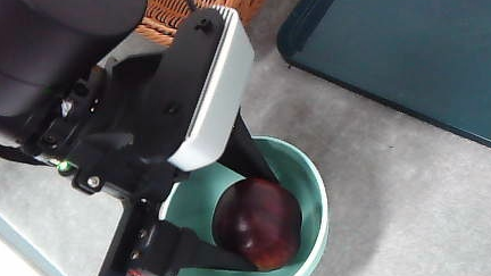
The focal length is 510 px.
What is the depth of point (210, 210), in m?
0.371
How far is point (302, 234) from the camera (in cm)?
35.2
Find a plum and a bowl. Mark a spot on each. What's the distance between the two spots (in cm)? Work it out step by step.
Plum: at (257, 220), depth ≈ 30.7 cm
Bowl: at (315, 192), depth ≈ 33.2 cm
Difference in the image plane ≈ 4.2 cm
Depth difference = 33.2 - 30.7 = 2.5 cm
Straight-line distance = √(difference in the image plane² + depth difference²) = √(4.2² + 2.5²) = 4.9 cm
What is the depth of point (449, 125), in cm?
35.8
